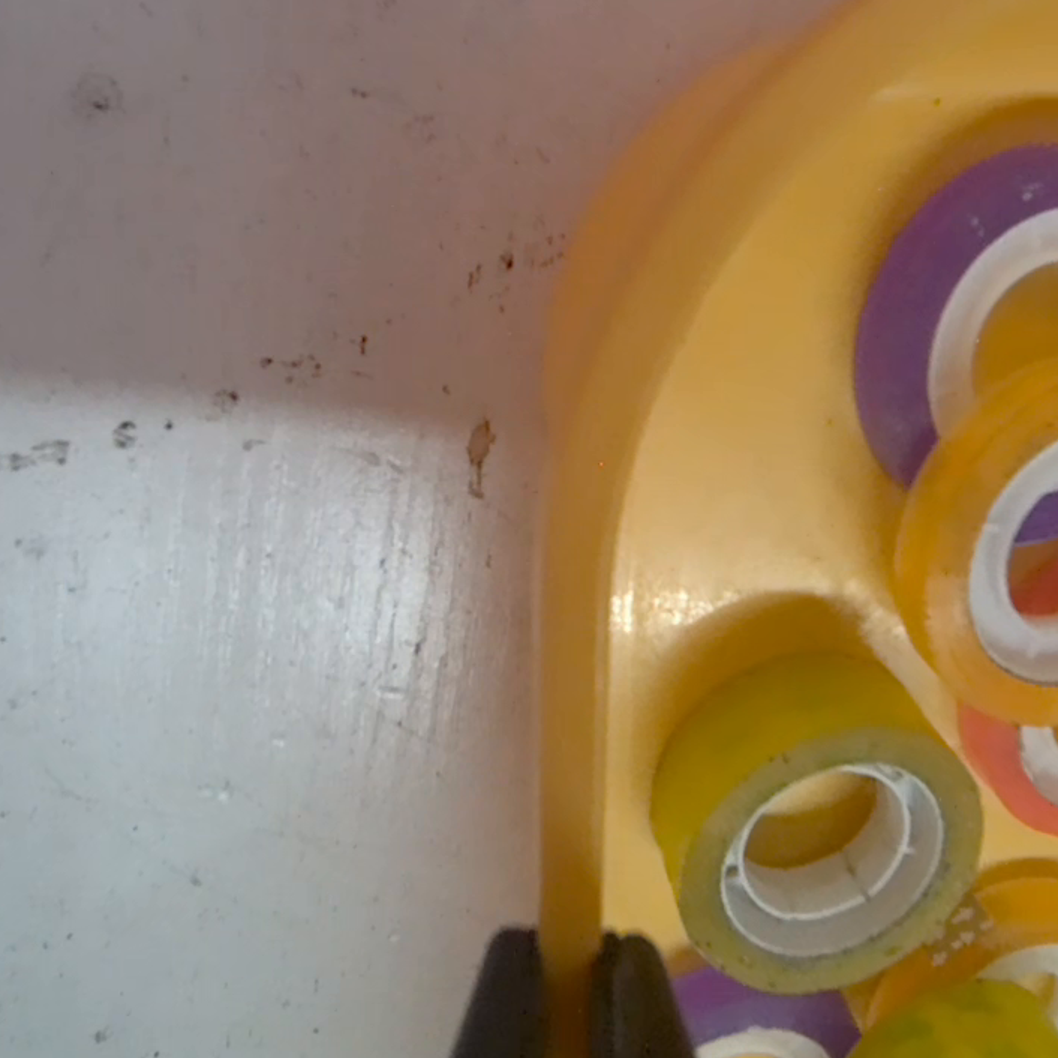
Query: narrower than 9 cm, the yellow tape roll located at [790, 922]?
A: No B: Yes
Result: B: Yes
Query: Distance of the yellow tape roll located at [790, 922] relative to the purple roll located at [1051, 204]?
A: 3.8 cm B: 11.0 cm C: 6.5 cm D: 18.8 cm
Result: B: 11.0 cm
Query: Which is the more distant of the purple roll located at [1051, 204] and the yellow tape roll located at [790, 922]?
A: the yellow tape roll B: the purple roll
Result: A: the yellow tape roll
